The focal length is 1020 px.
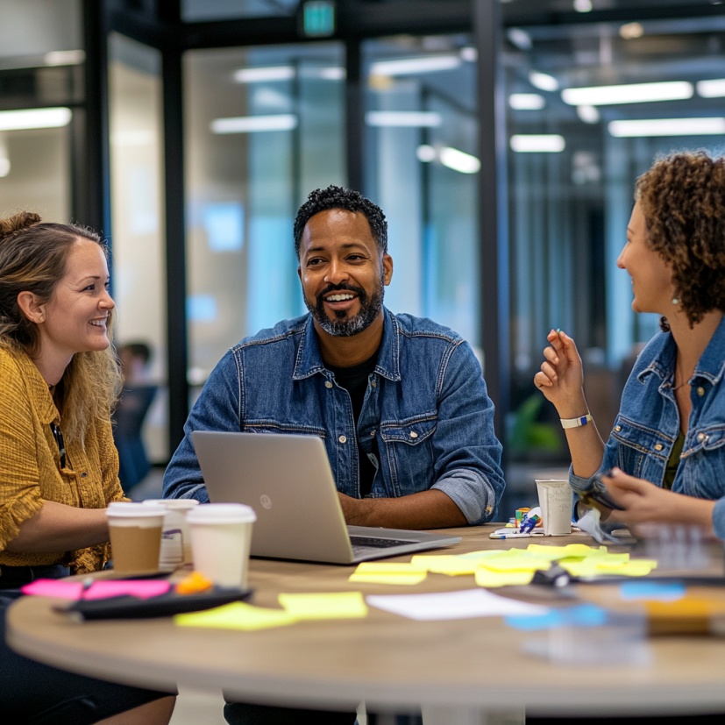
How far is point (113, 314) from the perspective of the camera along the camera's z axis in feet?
8.34

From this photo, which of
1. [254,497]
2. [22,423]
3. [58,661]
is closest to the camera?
[58,661]

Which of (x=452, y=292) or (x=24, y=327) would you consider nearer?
(x=24, y=327)

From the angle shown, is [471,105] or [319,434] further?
[471,105]

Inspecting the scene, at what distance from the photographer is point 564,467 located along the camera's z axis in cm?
541

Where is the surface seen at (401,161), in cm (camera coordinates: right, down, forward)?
(21, -108, 548)

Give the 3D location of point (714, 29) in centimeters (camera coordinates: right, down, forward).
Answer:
(173, -164, 502)

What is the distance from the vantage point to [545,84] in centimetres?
540

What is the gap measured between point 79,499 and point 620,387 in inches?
146

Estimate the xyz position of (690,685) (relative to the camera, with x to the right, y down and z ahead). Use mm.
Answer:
(322, 317, 1003)

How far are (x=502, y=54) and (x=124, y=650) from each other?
4.35 m

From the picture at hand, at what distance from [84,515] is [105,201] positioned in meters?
3.41

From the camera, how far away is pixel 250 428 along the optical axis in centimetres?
240

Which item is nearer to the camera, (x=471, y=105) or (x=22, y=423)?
(x=22, y=423)

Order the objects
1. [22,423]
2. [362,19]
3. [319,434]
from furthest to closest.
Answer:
[362,19] → [319,434] → [22,423]

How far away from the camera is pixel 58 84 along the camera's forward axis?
5.19m

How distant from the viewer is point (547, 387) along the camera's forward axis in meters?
2.12

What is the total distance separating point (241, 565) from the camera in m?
1.43

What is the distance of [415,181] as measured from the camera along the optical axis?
218 inches

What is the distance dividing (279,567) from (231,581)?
0.80ft

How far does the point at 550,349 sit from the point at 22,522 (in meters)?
1.10

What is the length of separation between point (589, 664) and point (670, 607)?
0.58ft

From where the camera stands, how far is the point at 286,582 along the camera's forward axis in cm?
154
